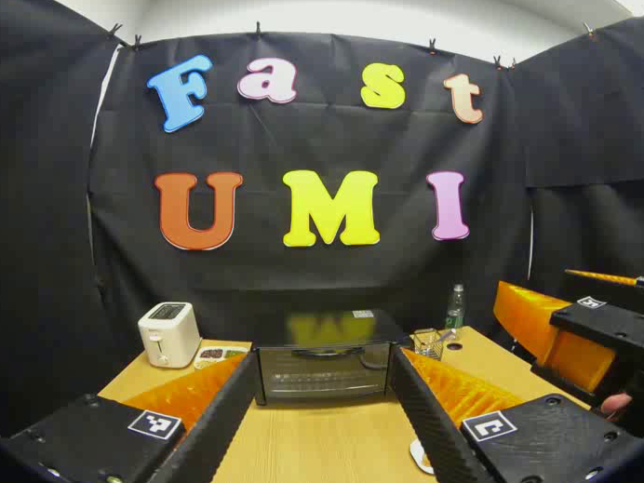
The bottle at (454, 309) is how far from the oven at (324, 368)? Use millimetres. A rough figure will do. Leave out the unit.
466
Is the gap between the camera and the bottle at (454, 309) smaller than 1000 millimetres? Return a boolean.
True
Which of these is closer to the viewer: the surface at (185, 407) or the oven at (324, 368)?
surface at (185, 407)
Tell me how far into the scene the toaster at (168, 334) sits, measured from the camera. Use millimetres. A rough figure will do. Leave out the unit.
623
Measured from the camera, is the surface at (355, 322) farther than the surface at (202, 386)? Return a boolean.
True
